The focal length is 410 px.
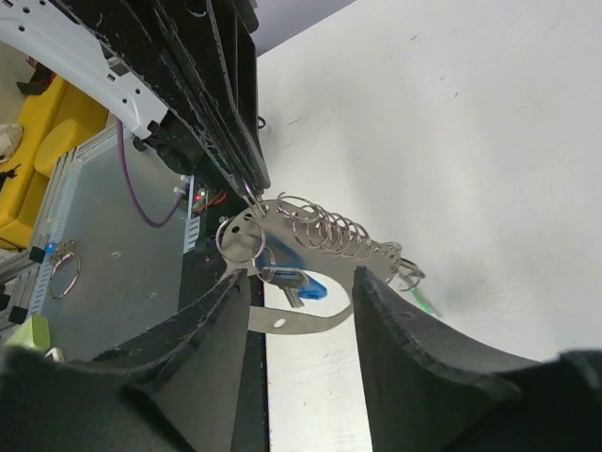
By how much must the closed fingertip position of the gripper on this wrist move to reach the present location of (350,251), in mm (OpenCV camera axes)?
(29, -4, 85)

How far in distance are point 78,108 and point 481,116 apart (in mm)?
2780

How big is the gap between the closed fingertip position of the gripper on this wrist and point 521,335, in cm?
25.6

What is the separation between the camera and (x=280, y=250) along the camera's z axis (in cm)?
20.8

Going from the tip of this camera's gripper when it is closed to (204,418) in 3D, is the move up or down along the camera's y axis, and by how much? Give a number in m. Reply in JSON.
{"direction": "down", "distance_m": 0.020}

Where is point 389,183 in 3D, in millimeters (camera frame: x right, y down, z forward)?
(100, -48, 456)

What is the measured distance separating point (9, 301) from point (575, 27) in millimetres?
991

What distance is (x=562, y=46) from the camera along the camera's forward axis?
16.65 inches

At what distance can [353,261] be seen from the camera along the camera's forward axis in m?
0.24

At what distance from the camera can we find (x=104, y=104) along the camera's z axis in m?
0.47

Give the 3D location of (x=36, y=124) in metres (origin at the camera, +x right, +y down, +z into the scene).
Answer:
(-1.625, -0.621, 2.490)

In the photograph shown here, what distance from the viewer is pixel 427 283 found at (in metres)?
0.38

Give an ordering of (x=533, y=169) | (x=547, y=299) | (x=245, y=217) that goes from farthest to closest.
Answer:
(x=533, y=169) → (x=547, y=299) → (x=245, y=217)

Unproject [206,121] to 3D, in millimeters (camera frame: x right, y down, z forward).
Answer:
(-39, -43, 168)

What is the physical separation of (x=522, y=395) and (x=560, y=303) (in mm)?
336

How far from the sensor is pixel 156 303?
1.847ft

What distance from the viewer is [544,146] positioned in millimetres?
384

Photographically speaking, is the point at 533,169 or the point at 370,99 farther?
the point at 370,99

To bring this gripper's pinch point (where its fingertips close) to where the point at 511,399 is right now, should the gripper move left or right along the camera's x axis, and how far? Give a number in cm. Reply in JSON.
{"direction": "right", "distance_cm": 2.2}

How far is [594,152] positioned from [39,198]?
257.0cm

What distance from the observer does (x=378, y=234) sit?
17.02 inches

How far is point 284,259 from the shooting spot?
0.21m

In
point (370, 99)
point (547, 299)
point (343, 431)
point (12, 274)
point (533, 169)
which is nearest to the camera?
point (547, 299)

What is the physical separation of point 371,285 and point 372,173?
36.8cm

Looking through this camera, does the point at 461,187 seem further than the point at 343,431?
Yes

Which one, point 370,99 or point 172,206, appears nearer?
point 370,99

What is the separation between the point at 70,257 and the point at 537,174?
2.450 ft
